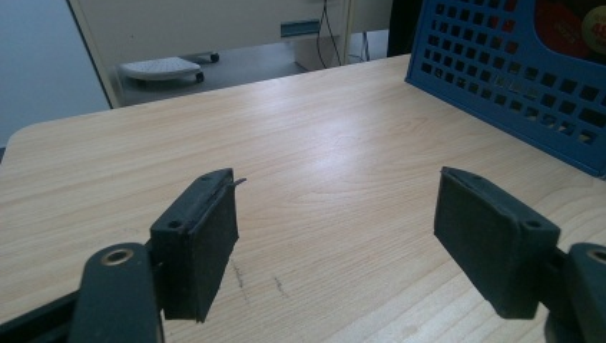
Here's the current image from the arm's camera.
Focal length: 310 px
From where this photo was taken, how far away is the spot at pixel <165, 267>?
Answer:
About 7 centimetres.
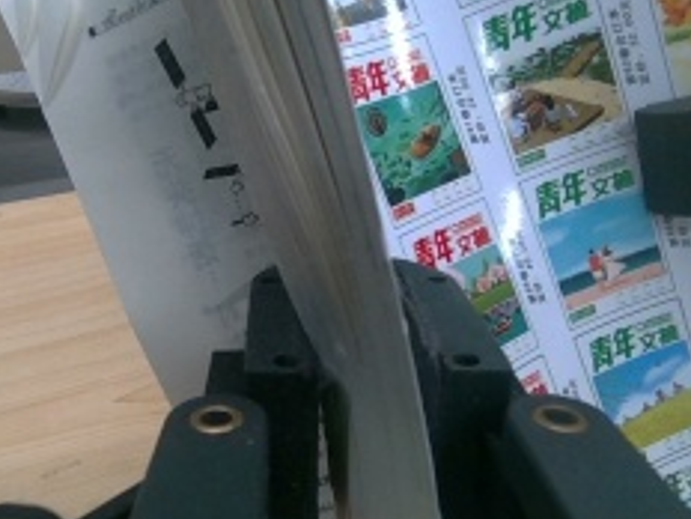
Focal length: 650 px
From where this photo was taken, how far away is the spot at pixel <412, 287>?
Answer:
About 10 centimetres.
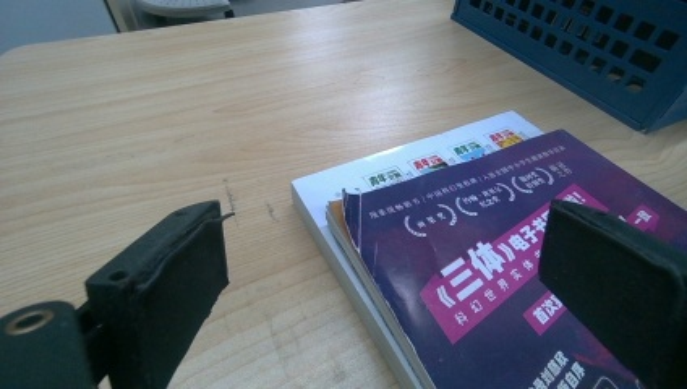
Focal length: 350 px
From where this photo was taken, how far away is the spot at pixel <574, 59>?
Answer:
About 32 centimetres.
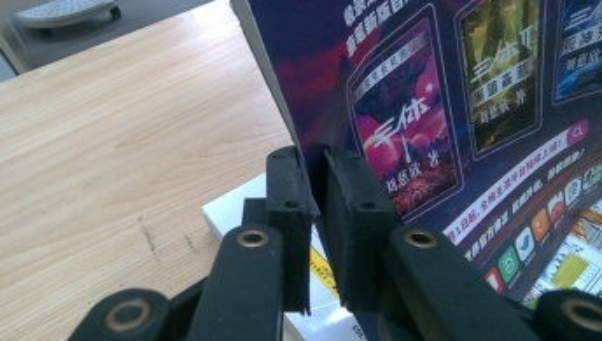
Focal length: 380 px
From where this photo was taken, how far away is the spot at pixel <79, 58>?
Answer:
About 39 centimetres.
